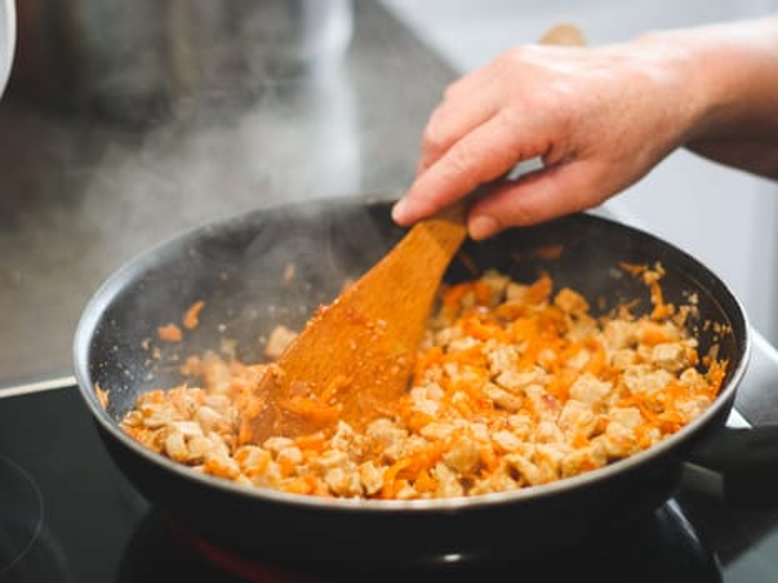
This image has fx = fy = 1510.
### What distance is the wooden spatula from the camera at?
It's 26.7 in away.

### How far are the wooden spatula at (360, 335) and the pan rim at (389, 503) from each other?
approx 6.8 in

### How far do you reckon the spot at pixel (487, 405) is from the spot at pixel (477, 247)?
The distance is about 4.4 in.

### For this image, determine the depth of the pan rim.
Depth: 20.2 in.

### Estimate the depth separation of the spot at pixel (140, 89) relative to the spot at pixel (487, 405).
Estimated 8.9 in.

### I want to know how far the spot at pixel (618, 65) is from the camera.
I'd say 27.2 in.

### In this photo, does the spot at pixel (477, 247) lie less than 10 in from the point the shot was taken from? Answer yes or no.
No

### Please give distance of the spot at pixel (618, 65) from the spot at pixel (140, 89).
I get 12.5 in.

